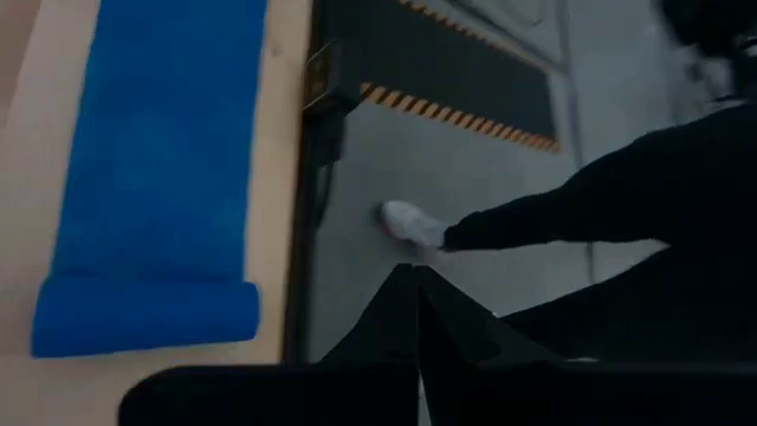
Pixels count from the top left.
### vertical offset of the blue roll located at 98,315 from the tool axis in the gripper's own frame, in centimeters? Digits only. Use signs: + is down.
5.1

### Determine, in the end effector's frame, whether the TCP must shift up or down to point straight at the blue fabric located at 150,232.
down

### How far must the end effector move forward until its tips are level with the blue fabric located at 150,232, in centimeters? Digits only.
11.4

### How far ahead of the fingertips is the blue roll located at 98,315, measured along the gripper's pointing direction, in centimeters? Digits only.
5.7

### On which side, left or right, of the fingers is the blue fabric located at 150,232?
left

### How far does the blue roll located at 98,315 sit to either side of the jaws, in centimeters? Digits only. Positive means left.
14.5

